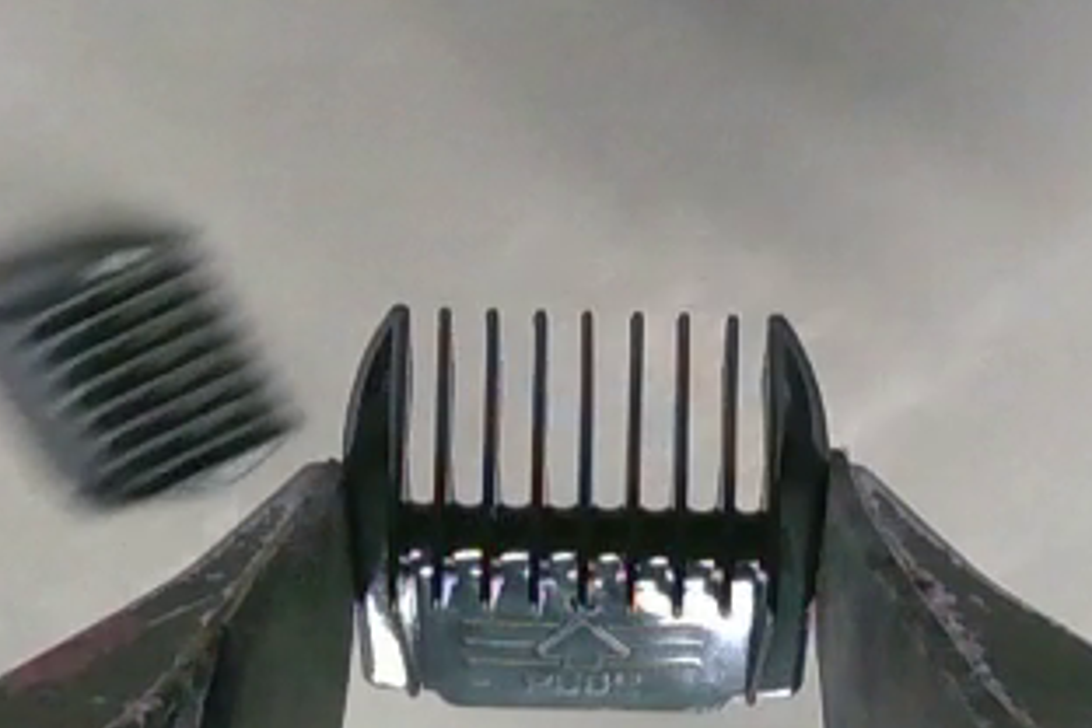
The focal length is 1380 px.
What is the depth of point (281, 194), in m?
0.218
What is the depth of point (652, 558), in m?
0.130
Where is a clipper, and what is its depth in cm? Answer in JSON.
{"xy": [579, 603], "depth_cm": 13.0}
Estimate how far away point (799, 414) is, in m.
0.138
